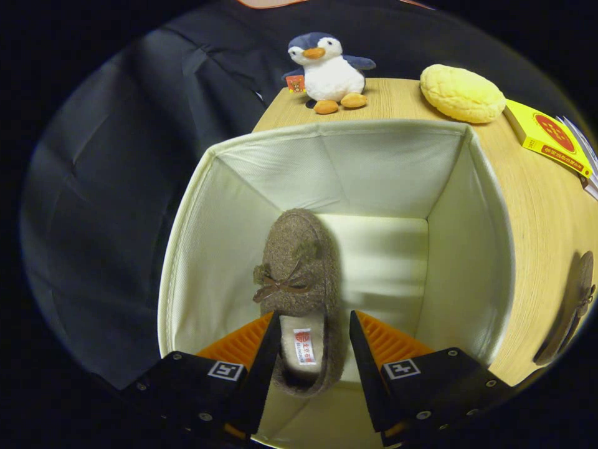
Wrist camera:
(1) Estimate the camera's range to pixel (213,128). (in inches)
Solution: Around 25.3 inches
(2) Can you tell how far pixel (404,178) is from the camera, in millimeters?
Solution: Around 149 millimeters
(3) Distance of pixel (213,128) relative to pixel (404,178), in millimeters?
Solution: Around 742 millimeters
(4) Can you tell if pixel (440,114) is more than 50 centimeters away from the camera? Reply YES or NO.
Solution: NO
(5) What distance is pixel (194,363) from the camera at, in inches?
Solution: Around 2.4 inches
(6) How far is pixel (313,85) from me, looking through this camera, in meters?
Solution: Around 0.310 meters
